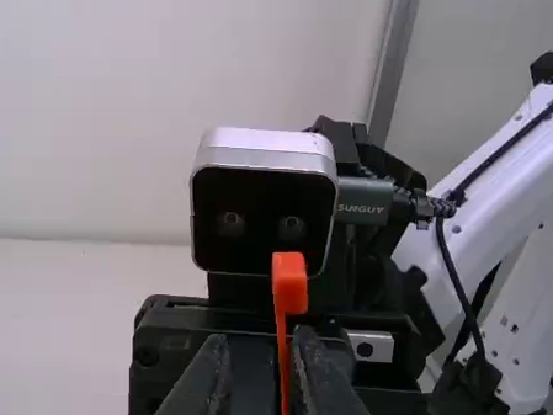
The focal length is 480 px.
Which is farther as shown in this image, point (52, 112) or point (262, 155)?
point (52, 112)

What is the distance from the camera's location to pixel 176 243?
950 mm

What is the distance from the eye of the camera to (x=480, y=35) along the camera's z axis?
85.2 cm

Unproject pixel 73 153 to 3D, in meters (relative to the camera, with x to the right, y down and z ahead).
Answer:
(-0.361, -0.096, 0.835)

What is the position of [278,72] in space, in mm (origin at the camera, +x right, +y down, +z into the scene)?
(4, -238, 833)

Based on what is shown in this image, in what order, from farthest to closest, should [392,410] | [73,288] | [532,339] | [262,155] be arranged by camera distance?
[73,288] → [532,339] → [392,410] → [262,155]

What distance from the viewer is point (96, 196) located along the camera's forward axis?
88.0 cm

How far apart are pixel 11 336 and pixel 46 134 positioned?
0.342 meters

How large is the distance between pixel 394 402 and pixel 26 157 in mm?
818

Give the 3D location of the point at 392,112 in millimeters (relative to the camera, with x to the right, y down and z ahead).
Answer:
(210, -174, 877)

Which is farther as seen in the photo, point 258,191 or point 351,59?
point 351,59

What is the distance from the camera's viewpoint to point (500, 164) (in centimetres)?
32.3

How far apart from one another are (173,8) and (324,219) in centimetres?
71.6

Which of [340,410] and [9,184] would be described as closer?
[340,410]

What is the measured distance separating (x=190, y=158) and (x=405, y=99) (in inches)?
16.17

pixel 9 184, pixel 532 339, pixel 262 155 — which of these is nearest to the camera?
pixel 262 155

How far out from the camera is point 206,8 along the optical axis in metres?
0.764

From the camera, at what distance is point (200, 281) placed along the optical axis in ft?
2.778

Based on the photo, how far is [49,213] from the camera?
0.879m

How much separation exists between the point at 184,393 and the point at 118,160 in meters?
0.840

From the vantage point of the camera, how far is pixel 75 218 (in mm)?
894

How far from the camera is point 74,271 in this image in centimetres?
82.0

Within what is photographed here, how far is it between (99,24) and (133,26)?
0.054 m
